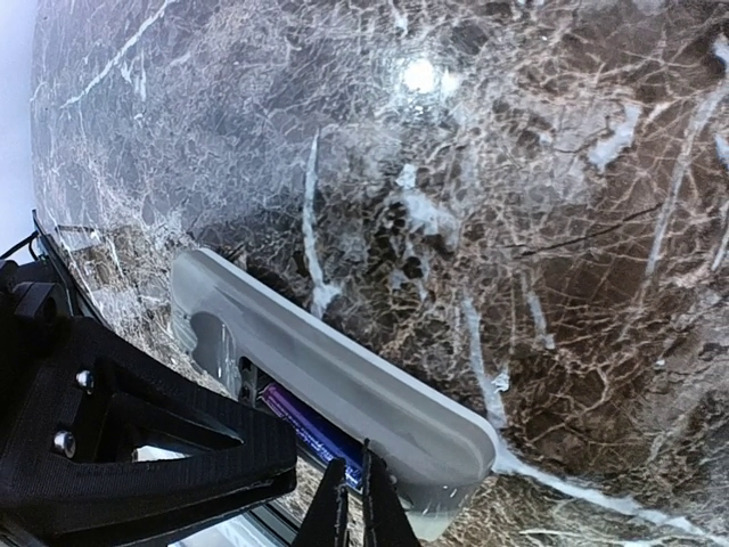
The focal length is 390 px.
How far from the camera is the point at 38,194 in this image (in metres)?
0.440

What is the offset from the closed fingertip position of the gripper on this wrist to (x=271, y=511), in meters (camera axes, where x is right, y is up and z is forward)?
(-0.048, -0.085, 0.100)

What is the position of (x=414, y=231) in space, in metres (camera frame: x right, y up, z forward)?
(0.015, 0.010, 0.095)

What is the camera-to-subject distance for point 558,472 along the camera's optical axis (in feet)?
0.277

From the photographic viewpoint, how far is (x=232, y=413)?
0.344 feet

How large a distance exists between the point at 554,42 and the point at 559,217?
3.6 cm

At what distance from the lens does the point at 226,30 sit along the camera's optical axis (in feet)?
0.382

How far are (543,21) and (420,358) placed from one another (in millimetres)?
88

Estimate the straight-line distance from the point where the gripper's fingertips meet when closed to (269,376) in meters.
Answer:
0.039

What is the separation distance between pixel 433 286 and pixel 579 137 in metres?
0.049

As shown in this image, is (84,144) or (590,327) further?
(84,144)

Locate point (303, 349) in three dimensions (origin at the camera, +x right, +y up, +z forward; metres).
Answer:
(-0.014, -0.021, 0.106)

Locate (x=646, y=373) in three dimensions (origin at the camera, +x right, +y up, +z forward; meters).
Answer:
(0.064, -0.021, 0.067)

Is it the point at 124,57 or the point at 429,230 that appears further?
the point at 124,57

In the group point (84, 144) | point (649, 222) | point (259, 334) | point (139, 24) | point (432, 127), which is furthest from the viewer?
point (84, 144)

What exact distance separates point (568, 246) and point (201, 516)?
0.116 meters

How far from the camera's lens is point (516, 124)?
0.238 feet

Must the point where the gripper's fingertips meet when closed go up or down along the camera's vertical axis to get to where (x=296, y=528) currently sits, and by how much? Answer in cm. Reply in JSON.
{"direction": "down", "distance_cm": 8.6}

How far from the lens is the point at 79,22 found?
0.219 meters

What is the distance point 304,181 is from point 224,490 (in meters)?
0.089

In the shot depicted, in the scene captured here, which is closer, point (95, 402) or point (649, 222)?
point (649, 222)

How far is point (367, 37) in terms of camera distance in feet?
0.285

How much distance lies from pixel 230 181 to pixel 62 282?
400 mm

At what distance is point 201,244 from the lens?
0.157 meters

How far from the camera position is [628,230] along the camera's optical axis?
6.4 cm

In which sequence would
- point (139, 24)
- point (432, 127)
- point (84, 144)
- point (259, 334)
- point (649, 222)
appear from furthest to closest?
point (84, 144) > point (139, 24) > point (259, 334) > point (432, 127) > point (649, 222)

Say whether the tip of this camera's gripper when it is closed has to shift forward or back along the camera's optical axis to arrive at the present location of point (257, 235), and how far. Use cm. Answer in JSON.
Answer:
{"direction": "forward", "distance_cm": 3.8}
